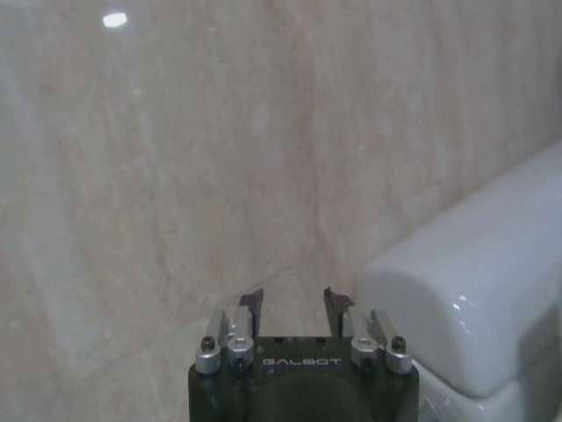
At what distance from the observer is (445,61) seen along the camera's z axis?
45.1 cm

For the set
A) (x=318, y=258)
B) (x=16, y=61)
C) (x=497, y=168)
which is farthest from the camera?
(x=497, y=168)

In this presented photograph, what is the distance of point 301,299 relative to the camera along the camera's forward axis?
371 millimetres

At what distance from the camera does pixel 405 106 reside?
426 mm

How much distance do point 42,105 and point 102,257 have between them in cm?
11.9

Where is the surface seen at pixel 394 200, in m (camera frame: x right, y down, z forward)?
(0.167, -0.021, 0.427)

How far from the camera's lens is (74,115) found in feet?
0.91

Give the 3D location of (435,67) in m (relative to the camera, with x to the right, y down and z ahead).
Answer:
(0.239, -0.180, 0.444)

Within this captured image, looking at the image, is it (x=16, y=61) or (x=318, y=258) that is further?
(x=318, y=258)

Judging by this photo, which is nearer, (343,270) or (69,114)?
(69,114)

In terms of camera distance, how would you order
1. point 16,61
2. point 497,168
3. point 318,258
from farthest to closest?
point 497,168 → point 318,258 → point 16,61

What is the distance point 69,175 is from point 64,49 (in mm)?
89

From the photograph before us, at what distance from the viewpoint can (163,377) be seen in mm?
318

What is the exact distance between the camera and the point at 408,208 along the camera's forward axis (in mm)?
439

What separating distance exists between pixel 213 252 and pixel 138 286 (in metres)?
0.08

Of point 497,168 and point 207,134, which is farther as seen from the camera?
point 497,168

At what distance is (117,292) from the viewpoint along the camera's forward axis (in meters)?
0.30

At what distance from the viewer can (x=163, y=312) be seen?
31.6cm

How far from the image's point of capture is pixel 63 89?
0.27 metres

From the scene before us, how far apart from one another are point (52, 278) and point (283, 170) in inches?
10.03

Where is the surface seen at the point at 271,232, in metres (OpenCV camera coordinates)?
(-0.015, 0.012, 0.355)

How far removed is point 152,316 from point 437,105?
46.5cm

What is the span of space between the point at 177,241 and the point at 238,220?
0.229ft
